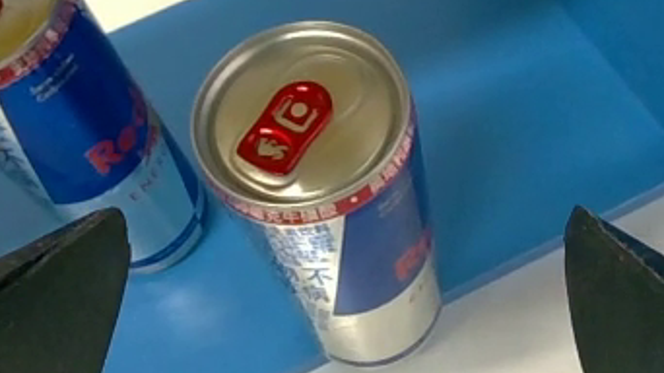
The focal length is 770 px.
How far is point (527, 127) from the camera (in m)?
0.32
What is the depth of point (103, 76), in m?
0.23
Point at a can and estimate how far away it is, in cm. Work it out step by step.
Location: (303, 127)
Endpoints: (261, 242), (418, 134)
Size in pixels = sqrt((418 - 261)^2 + (242 - 134)^2) = 191 px
Physical size ≈ 4.8 cm
Depth = focal length * physical size / size in pixels = 770 * 4.8 / 191 = 19.4 cm
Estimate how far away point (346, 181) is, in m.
0.17
